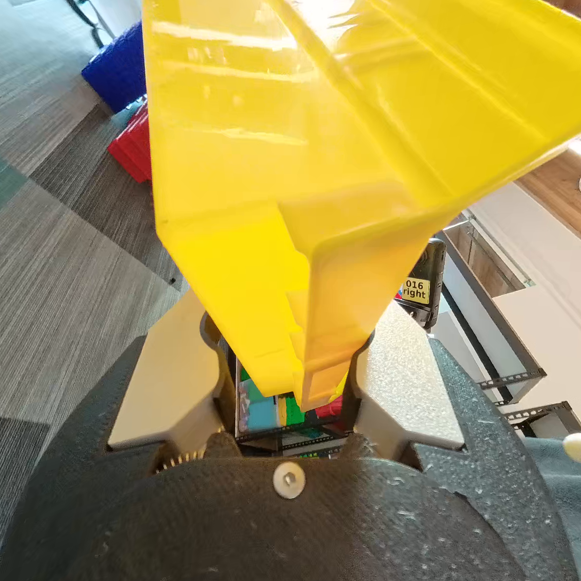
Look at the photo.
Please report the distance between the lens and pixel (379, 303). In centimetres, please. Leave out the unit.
7.7
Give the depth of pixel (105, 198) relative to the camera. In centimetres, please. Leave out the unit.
153.5
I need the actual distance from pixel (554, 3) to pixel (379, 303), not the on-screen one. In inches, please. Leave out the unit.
153.3
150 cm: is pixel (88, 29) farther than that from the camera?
yes
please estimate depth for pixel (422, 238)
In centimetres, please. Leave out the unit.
5.9
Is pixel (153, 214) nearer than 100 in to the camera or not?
yes
